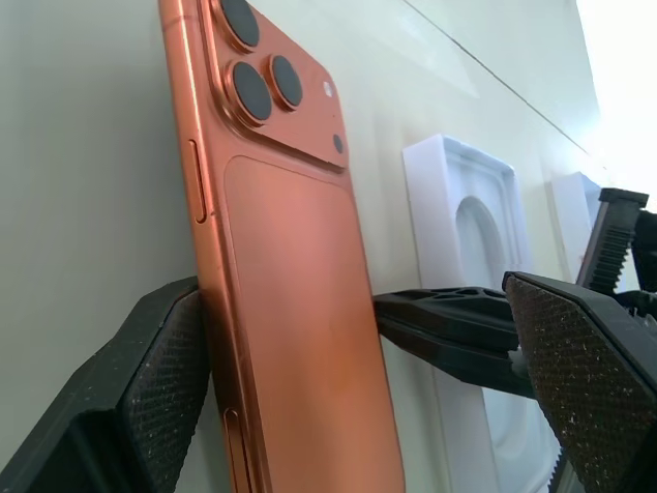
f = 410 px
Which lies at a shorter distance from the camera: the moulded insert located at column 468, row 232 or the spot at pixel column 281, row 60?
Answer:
the spot at pixel column 281, row 60
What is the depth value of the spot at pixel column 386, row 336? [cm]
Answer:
14.9 cm
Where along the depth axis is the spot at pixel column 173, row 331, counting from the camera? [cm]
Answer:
6.9 cm
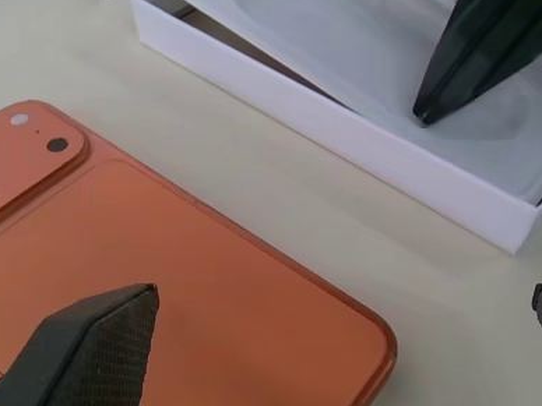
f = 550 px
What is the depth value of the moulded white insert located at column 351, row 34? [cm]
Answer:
23.7 cm
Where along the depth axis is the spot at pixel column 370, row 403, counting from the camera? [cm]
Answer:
14.9 cm
